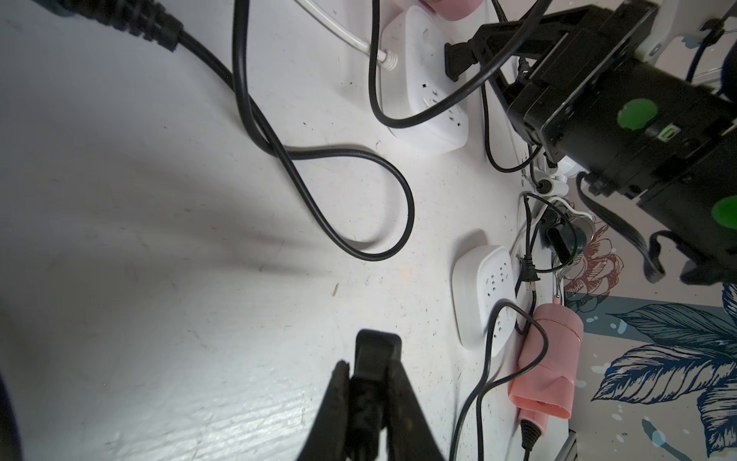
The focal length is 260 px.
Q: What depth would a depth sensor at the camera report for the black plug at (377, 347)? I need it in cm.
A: 10
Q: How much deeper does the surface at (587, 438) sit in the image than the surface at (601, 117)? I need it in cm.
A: 45
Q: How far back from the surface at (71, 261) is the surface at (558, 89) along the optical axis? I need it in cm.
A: 5
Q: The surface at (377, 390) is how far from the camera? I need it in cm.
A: 8
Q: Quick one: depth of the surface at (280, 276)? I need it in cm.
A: 14
